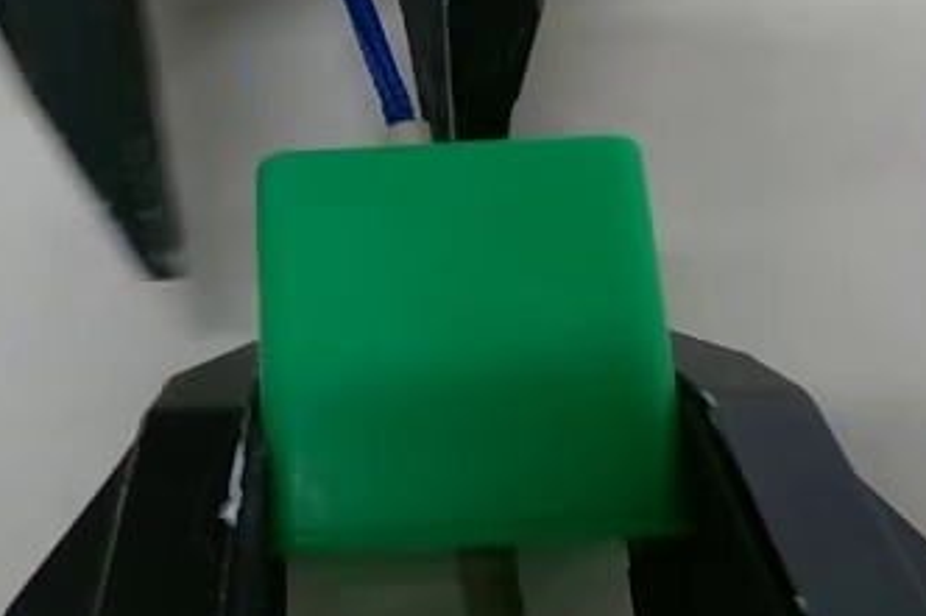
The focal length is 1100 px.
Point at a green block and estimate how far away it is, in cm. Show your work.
Position in the image: (467, 372)
Endpoints: (260, 356), (667, 335)
Apparent size = √((667 − 260)² + (356 − 335)²) = 408 px
Real size ≈ 2.8 cm
Distance = focal length × real size ÷ apparent size = 1100 × 2.8 ÷ 408 = 7.5 cm
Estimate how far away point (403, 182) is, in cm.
7.9
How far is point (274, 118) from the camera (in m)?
0.106
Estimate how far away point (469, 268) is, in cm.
7.7
